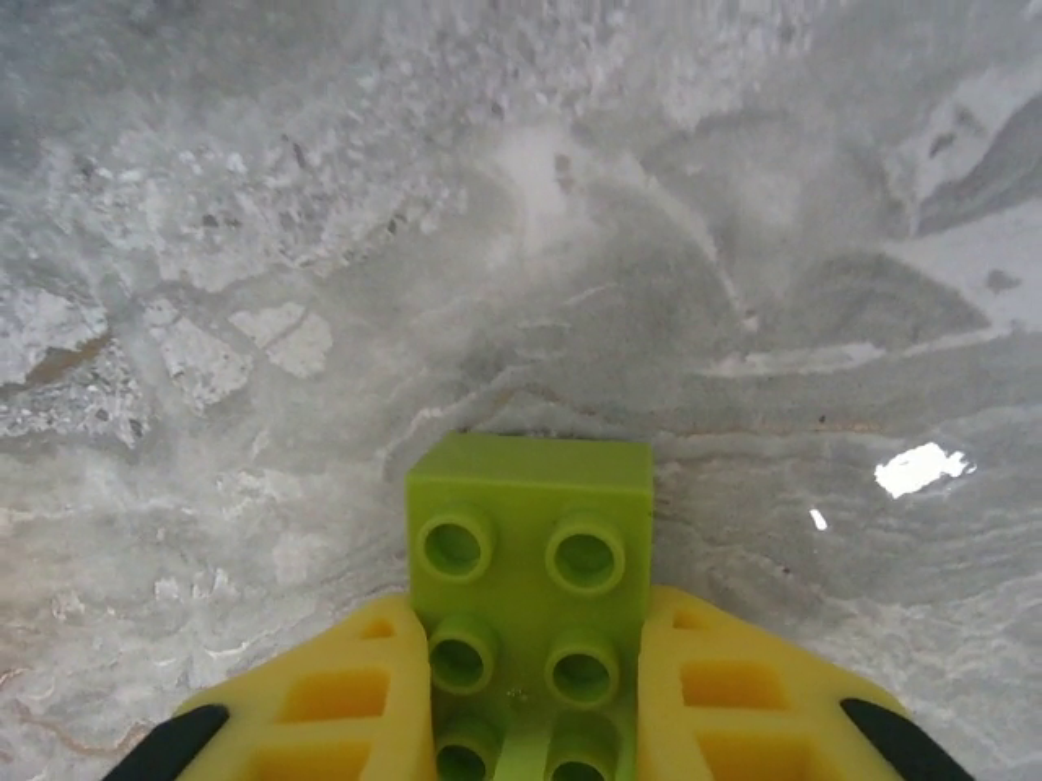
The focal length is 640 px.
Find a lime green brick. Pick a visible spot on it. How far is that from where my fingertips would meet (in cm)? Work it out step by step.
Where the fingertips would meet: pixel (530, 631), depth: about 9.3 cm
Lime green brick: pixel (529, 529), depth: about 8.0 cm
Forward = object depth - fingertip depth = 8.0 - 9.3 = -1.3 cm
Right of the fingertips: about 0.0 cm
Down from the fingertips: about -1.8 cm
Straight-line distance = sqrt(forward^2 + right^2 + down^2) = sqrt((-1.3)^2 + 0.0^2 + (-1.8)^2) = 2.2 cm
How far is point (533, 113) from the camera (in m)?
0.089
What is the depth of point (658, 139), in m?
0.087
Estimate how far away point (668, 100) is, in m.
0.086
